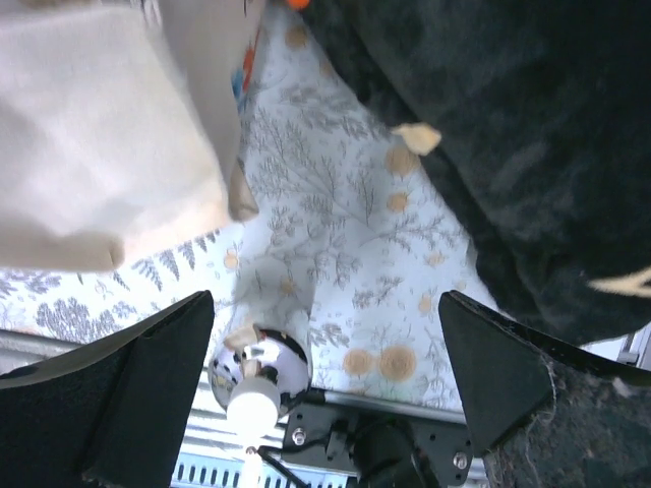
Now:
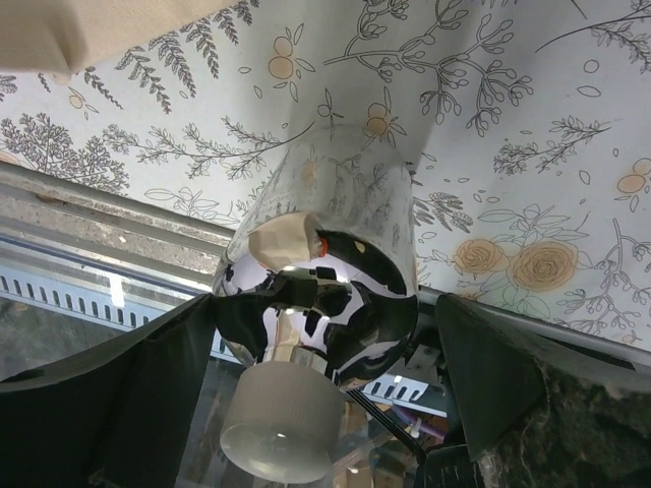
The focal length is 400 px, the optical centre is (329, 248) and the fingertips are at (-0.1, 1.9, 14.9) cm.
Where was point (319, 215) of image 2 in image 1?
[262, 324]
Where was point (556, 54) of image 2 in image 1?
[368, 248]
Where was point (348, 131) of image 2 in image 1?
[270, 292]
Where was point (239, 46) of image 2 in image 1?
[208, 253]
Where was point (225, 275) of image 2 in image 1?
[214, 366]
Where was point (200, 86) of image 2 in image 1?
[183, 275]
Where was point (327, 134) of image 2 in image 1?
[257, 295]
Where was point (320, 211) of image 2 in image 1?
[260, 322]
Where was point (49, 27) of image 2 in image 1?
[109, 250]
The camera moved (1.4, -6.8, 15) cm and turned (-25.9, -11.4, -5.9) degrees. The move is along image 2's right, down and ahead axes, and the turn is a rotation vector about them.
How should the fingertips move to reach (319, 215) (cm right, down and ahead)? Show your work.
Same point in image 1: (262, 324)
Lens distortion: small
With the camera's turn undone = (262, 324) rotated by (25.9, 11.4, 5.9) degrees = (345, 136)
Shift in y = 136 − 215 = -79 px
Pixels from centre = 136 − 248 = -112 px
Depth = (focal length × move down − pixels from centre × move ahead) ÷ shift = (400 × (-6.8) − (-112) × 15) ÷ (-79) = (-2720 − (-1680)) ÷ (-79) = -1040 ÷ (-79) = 13.2 cm
Right of the camera = (x − centre x) × depth ÷ focal length = (319 − 329) × 13.2 ÷ 400 = -0.3 cm
Down from the camera = (y − centre y) × depth ÷ focal length = (215 − 248) × 13.2 ÷ 400 = -1.1 cm
From the fingertips = (right, down, depth) − fingertips = (-0.3, -1.1, 13.2) − (-0.1, 1.9, 14.9) = (-0.2, -3.0, -1.7) cm
Between the fingers? no
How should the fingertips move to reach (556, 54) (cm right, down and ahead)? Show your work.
Same point in image 1: (368, 248)
Lens distortion: small
With the camera's turn undone = (368, 248) rotated by (25.9, 11.4, 5.9) degrees = (472, 59)
Shift in x = 472 − 556 = -84 px
Pixels from centre = 472 − 329 = 143 px
Depth = (focal length × move right − pixels from centre × move ahead) ÷ shift = (400 × 1.4 − 143 × 15) ÷ (-84) = (560 − 2145) ÷ (-84) = -1585 ÷ (-84) = 18.9 cm
Right of the camera ≈ 11.0 cm
Down from the camera ≈ -9.3 cm
From the fingertips = (right, down, depth) − fingertips = (11.0, -9.3, 18.9) − (-0.1, 1.9, 14.9) = (11.1, -11.2, 4.0) cm
Between the fingers? no
